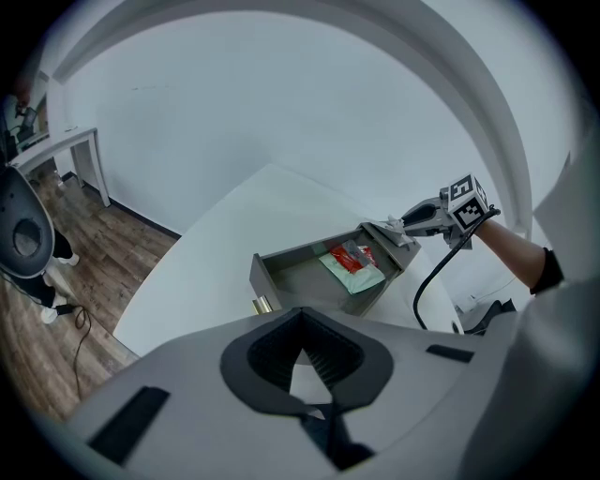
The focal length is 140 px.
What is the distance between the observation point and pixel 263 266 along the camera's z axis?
0.424 feet

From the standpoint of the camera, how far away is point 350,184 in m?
0.542

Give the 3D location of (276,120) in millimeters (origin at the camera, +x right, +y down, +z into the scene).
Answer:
(-86, -425, 413)

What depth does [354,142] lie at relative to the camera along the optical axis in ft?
1.426

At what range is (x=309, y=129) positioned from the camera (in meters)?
0.426

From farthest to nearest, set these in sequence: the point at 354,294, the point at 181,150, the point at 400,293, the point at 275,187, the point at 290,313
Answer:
the point at 181,150 > the point at 275,187 > the point at 400,293 > the point at 354,294 > the point at 290,313

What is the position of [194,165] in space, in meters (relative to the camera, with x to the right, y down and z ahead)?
(-0.499, -0.351, 0.532)

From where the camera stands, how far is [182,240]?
0.161 m

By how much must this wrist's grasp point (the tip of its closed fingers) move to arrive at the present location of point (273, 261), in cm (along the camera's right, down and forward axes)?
(-3.9, -2.9, 4.9)

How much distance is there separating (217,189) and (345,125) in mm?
619

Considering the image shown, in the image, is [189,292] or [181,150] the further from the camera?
[181,150]

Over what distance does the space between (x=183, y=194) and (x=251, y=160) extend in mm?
476

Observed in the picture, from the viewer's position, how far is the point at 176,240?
0.915m

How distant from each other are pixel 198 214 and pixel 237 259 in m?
0.761

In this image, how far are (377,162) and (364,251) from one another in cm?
41.8

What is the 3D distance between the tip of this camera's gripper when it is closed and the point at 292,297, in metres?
0.066

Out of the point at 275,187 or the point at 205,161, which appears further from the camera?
the point at 205,161

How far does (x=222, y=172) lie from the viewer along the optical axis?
21.73 inches

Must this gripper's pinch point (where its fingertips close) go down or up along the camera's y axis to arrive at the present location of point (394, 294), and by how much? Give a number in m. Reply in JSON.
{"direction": "down", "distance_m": 0.070}

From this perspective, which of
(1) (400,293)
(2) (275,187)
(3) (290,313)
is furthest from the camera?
(2) (275,187)

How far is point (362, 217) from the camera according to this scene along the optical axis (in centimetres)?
47.9

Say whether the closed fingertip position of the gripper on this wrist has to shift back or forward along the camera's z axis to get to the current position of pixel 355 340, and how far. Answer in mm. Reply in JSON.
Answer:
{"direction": "back", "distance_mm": 54}

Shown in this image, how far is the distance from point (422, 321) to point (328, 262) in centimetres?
27.6

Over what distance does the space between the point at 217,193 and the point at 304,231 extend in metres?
0.579

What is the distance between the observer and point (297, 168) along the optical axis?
0.524m

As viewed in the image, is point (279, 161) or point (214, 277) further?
point (279, 161)

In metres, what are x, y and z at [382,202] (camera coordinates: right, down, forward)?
(0.366, -0.164, 0.573)
